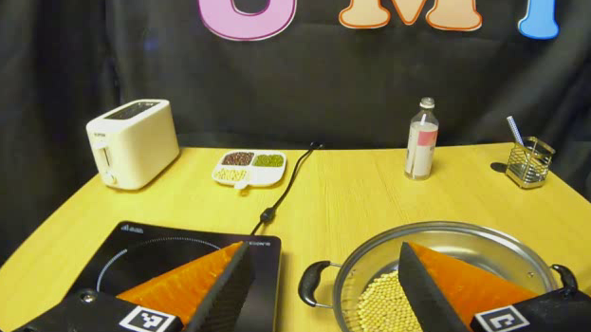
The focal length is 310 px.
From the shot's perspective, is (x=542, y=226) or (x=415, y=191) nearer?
(x=542, y=226)

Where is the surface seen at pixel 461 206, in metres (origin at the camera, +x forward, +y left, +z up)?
(0.493, -0.299, -0.095)

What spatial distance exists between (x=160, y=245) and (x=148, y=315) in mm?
332

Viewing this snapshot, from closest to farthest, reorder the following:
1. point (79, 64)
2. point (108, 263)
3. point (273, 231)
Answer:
point (108, 263) < point (273, 231) < point (79, 64)

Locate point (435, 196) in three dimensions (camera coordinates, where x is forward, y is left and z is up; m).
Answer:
(0.535, -0.265, -0.075)

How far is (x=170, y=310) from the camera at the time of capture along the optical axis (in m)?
0.09

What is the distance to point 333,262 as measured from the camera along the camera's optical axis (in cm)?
41.7

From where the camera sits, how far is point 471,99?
0.64m

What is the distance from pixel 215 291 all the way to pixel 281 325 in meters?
0.26

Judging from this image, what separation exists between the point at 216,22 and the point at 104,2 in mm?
385

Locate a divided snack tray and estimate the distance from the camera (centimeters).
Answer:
(249, 168), 66.0 centimeters

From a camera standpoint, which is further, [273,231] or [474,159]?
[474,159]

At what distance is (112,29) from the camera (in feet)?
2.15

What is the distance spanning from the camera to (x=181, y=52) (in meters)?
0.70

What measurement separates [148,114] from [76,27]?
1.198 feet

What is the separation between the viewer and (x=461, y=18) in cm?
52.4

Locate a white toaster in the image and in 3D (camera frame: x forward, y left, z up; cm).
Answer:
(132, 143), at (55.0, 33.1, 3.7)

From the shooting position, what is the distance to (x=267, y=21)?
61.7cm

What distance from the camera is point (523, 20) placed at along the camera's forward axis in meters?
0.49
